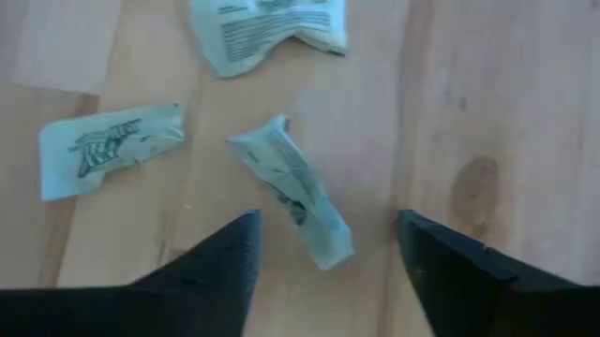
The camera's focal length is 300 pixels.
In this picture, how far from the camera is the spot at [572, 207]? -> 0.106 metres
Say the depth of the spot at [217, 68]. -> 0.120 metres
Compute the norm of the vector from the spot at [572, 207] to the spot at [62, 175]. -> 0.189 metres
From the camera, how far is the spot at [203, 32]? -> 0.117 metres
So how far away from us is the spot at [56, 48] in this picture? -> 0.129 metres
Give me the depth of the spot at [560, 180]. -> 0.107 metres
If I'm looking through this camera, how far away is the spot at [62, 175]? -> 0.117 metres
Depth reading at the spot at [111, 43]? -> 0.127 metres
